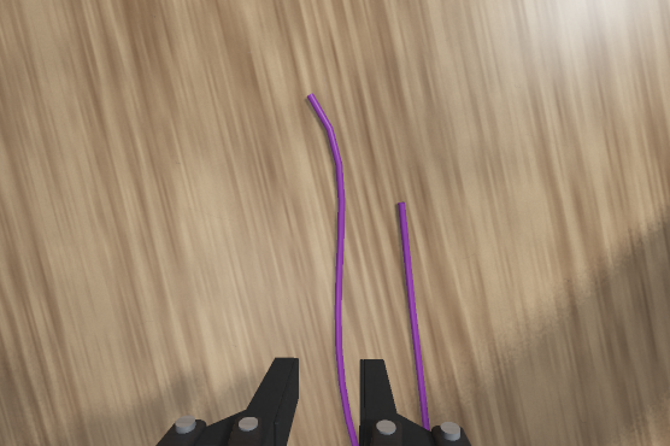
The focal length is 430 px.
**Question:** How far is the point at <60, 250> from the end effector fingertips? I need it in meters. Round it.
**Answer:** About 0.18 m straight-line.

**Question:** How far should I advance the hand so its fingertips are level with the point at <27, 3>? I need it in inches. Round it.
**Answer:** 4 in forward.

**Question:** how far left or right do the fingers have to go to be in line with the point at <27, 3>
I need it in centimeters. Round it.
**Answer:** Looks like 17 cm to the left.

